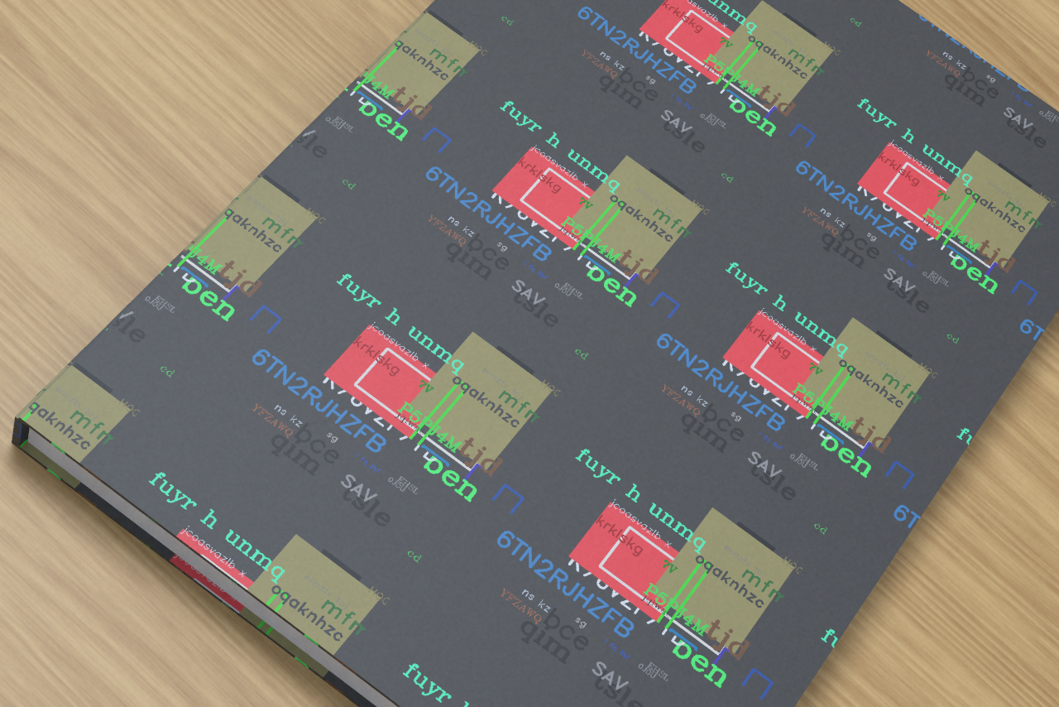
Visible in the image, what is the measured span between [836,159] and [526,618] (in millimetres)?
150

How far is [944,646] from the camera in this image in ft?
1.683

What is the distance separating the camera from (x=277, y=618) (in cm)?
47.0

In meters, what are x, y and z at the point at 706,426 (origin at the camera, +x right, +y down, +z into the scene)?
(0.039, 0.016, 0.511)

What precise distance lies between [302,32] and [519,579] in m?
0.152

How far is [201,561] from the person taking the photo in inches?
18.61

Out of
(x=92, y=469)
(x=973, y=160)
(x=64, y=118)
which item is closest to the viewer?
(x=92, y=469)

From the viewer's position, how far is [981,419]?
1.741 ft

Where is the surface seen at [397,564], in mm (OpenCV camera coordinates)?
(-27, 43, 476)

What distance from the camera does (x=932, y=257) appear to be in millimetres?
551

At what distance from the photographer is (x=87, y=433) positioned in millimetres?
473

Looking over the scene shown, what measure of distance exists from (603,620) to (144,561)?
95 millimetres

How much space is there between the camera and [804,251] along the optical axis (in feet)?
1.778

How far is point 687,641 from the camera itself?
1.586 feet

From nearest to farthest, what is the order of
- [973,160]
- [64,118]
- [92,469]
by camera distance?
[92,469]
[64,118]
[973,160]

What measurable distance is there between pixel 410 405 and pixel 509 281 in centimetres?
4.1

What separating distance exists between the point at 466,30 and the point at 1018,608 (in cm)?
18.5

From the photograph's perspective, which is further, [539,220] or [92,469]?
[539,220]

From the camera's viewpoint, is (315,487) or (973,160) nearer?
(315,487)

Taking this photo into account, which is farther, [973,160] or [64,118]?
[973,160]

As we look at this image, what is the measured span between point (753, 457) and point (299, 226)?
0.367 feet

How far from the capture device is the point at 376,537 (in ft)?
1.566

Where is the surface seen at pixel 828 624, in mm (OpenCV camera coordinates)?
(64, 58, 494)
